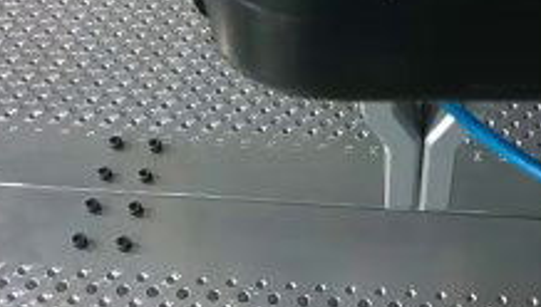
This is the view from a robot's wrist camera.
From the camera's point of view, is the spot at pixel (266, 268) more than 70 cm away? no
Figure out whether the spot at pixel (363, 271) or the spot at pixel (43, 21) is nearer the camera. I'd say the spot at pixel (363, 271).
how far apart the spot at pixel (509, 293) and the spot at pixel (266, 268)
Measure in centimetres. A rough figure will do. Best guess: 16 cm.
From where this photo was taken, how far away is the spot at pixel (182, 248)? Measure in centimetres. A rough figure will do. It's 53 cm away.
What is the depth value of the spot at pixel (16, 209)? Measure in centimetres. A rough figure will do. Its depth is about 56 cm.
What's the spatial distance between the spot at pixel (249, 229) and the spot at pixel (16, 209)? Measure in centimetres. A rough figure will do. 17 cm or so.
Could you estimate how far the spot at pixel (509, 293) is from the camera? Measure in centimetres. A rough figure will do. About 48 cm from the camera.
